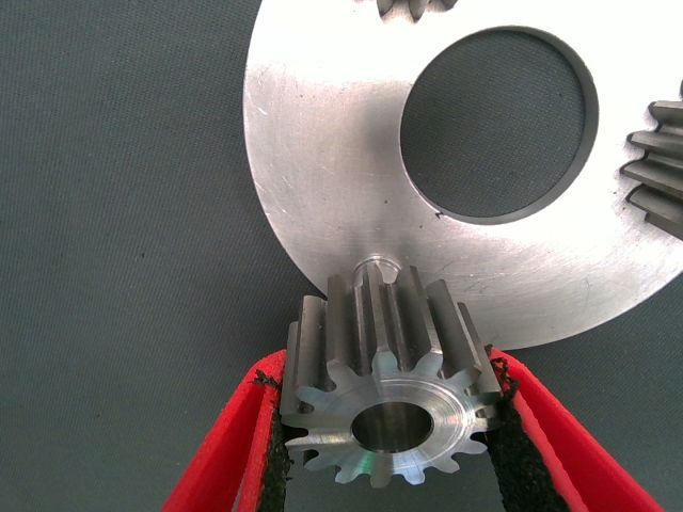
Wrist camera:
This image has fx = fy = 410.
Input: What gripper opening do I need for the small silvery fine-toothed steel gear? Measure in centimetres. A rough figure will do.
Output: Approx. 4 cm.
